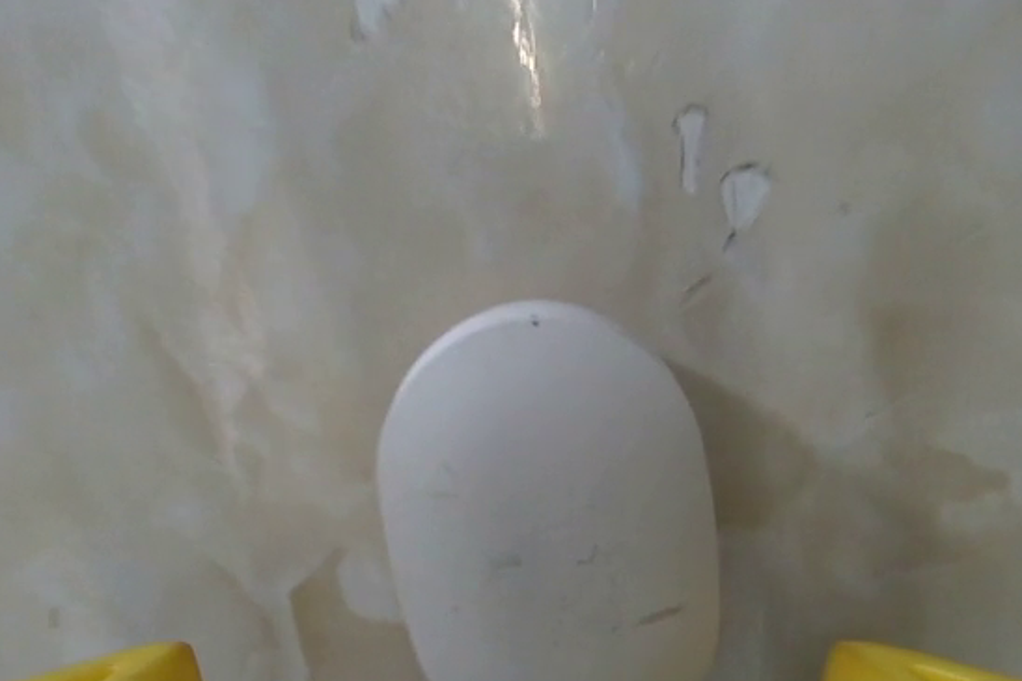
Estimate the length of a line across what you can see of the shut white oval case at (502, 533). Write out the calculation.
True size ≈ 4.0 cm
Endpoints: (388, 555), (711, 496)
Size in the image = √((711 − 388)² + (555 − 496)²) = 328 px
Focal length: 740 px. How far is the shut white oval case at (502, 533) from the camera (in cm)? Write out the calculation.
Distance from the camera = focal length × true size / size in the image = 740 × 4.0 / 328 = 9.0 cm
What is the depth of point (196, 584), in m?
0.119
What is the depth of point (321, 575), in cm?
11.8
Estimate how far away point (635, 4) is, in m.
0.094
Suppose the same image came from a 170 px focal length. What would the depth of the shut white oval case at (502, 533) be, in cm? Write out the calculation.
Distance from the camera = focal length × true size / size in the image = 170 × 4.0 / 328 = 2.1 cm
